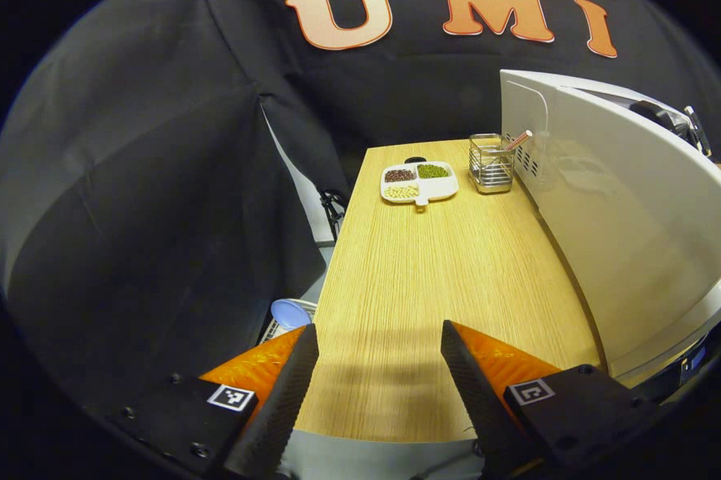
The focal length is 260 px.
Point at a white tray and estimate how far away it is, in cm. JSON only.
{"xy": [437, 188], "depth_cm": 51.7}
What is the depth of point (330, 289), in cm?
36.3
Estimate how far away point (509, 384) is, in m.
0.070
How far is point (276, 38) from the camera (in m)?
0.607
